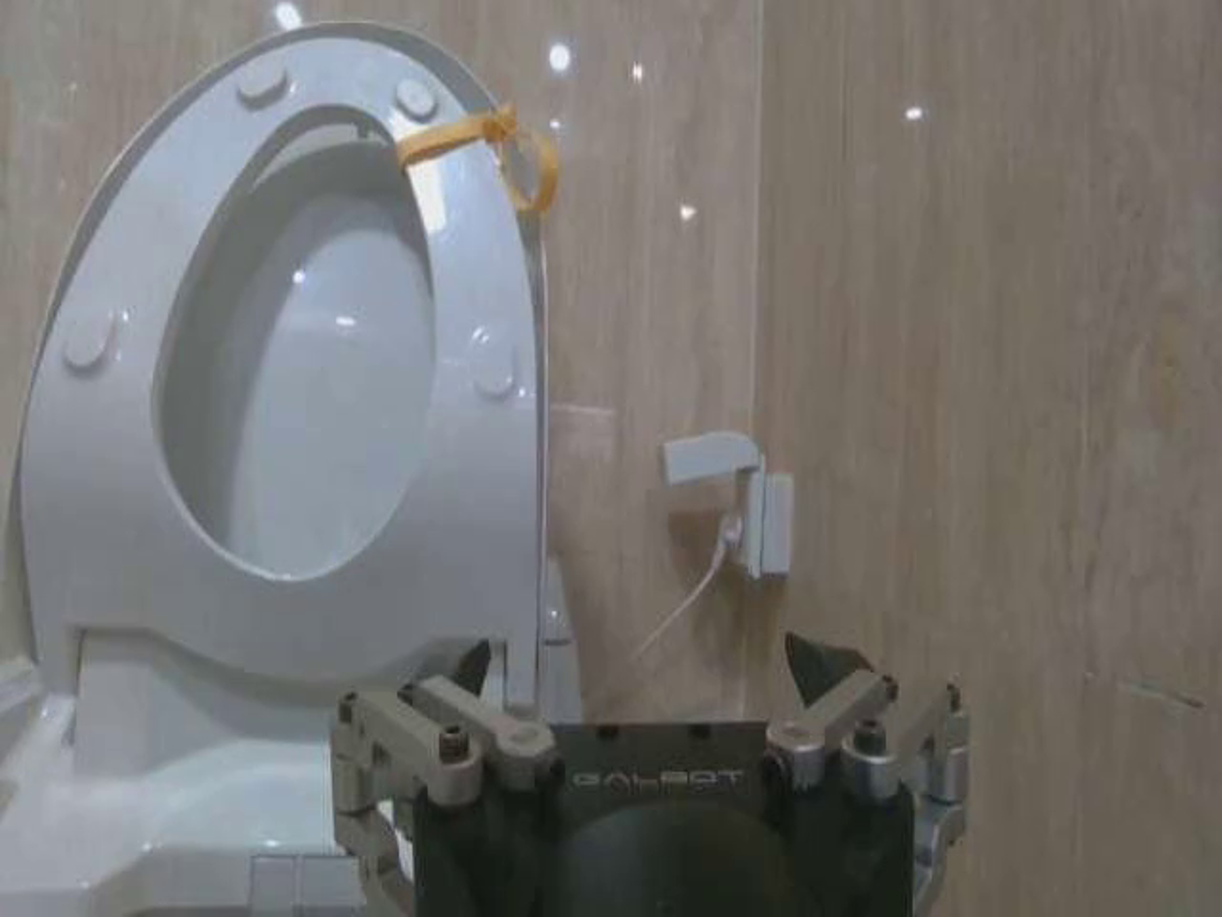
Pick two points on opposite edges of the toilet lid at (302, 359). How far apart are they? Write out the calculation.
True size ≈ 35.7 cm
Edge pixels: (42, 352), (536, 366)
Size in the image = √((536 - 42)² + (366 - 352)²) = 494 px
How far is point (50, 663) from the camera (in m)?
0.455
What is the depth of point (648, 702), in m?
0.787
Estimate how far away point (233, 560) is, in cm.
44.7
